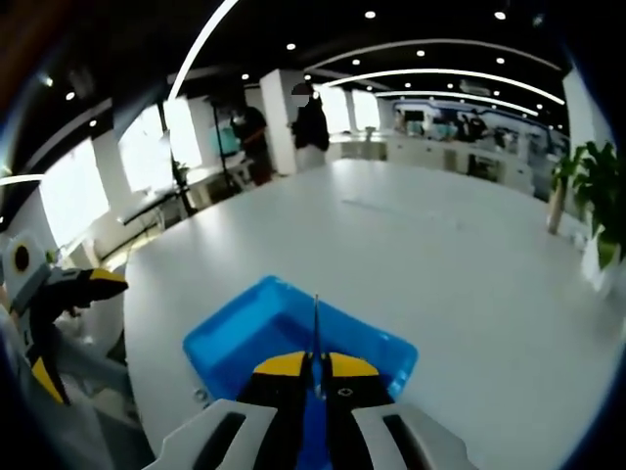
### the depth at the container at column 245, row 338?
8.1 in.

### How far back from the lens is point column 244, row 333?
8.0 in.

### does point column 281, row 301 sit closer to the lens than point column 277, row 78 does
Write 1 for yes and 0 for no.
1

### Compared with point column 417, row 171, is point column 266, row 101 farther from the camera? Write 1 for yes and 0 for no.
1

